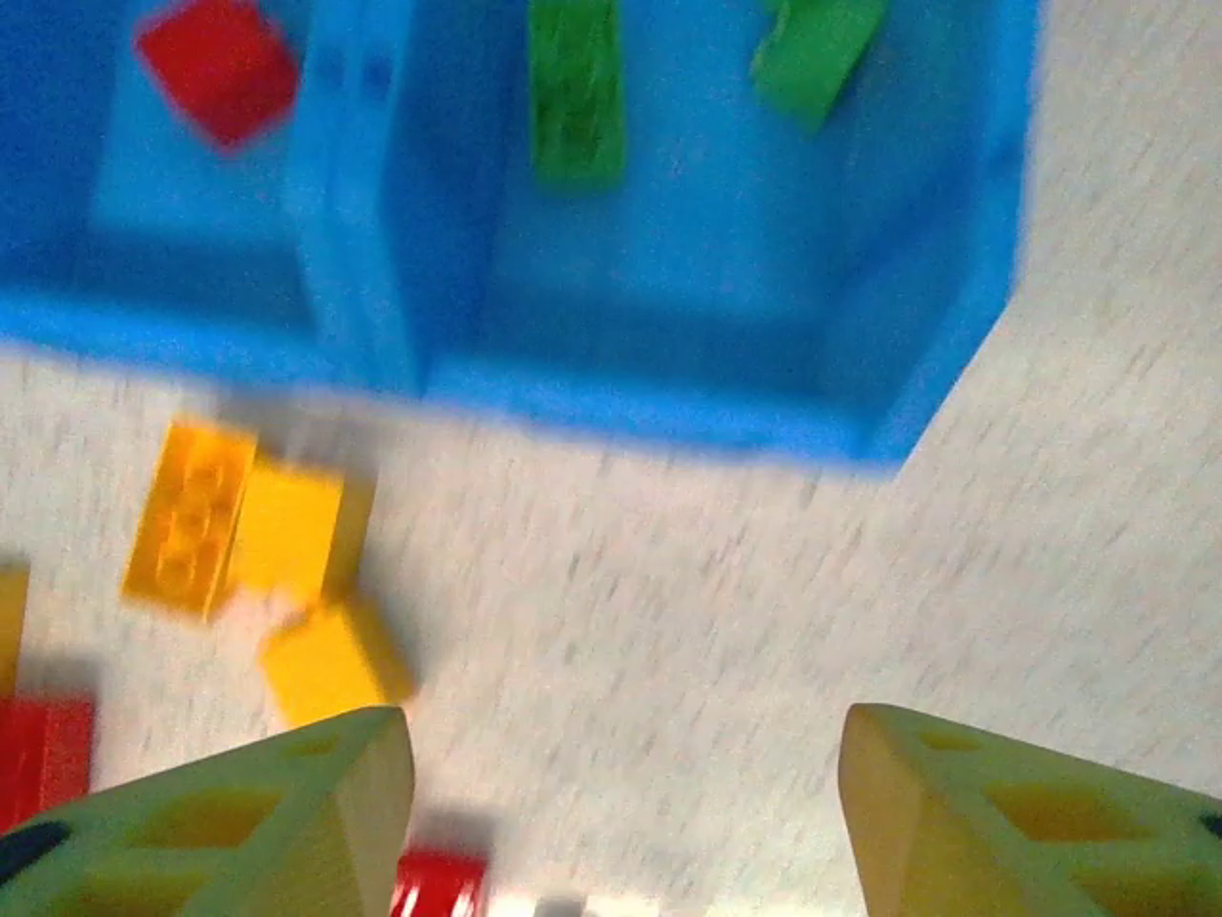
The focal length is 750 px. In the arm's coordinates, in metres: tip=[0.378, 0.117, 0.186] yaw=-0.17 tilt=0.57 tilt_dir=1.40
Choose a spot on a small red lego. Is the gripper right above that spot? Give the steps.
Small red lego: at (440, 883)
Spot straight below the gripper: (622, 617)
Error right in the picture ~ -0.062 m
Error up in the picture ~ -0.087 m
Picture right, in the arm's axes = (cos(yaw), sin(yaw)) = (cos(-0.17), sin(-0.17)) = (0.986, -0.169)
Picture up, in the arm's axes = (-sin(yaw), cos(yaw)) = (0.169, 0.986)
Move = error right * picture right + error up * picture up = -0.062 * (0.986, -0.169) + (-0.087) * (0.169, 0.986) = (-0.076, -0.075) m
Target = tip + move = (0.378, 0.117) + (-0.076, -0.075) = (0.302, 0.042) m
Distance to move = sqrt((-0.076)**2 + (-0.075)**2) = 0.107 m
Lined up (within 0.02 m)? 0.107 >= 0.02, so no
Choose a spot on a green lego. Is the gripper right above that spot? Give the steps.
Green lego: at (579, 134)
Spot straight below the gripper: (622, 617)
Error right in the picture ~ -0.013 m
Error up in the picture ~ 0.166 m
Picture right, in the arm's axes = (cos(yaw), sin(yaw)) = (cos(-0.17), sin(-0.17)) = (0.986, -0.169)
Picture up, in the arm's axes = (-sin(yaw), cos(yaw)) = (0.169, 0.986)
Move = error right * picture right + error up * picture up = -0.013 * (0.986, -0.169) + 0.166 * (0.169, 0.986) = (0.015, 0.166) m
Target = tip + move = (0.378, 0.117) + (0.015, 0.166) = (0.393, 0.283) m
Distance to move = sqrt(0.015**2 + 0.166**2) = 0.167 m
Lined up (within 0.02 m)? 0.167 >= 0.02, so no
